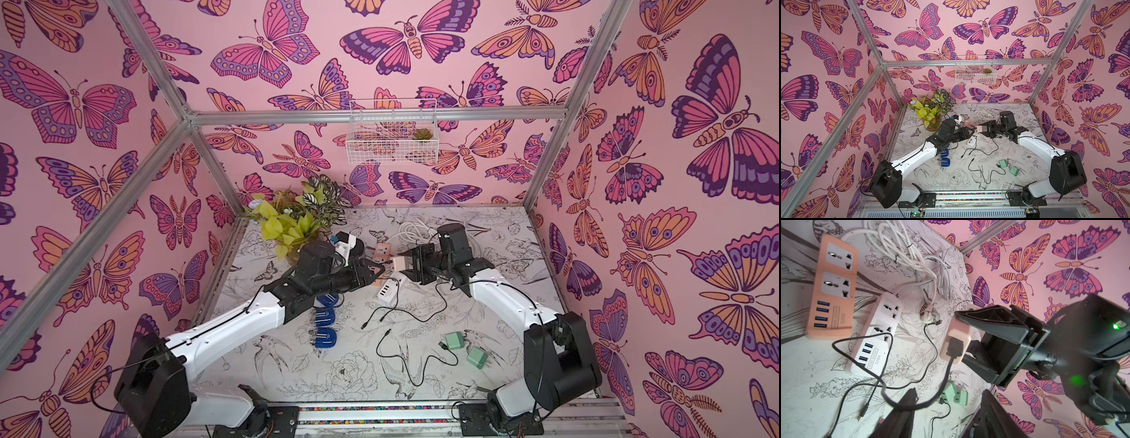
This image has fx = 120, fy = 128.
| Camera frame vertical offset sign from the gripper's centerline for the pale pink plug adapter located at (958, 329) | Up |
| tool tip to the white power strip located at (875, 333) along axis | 0.137 m |
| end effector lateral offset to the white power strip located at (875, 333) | 0.137 m left |
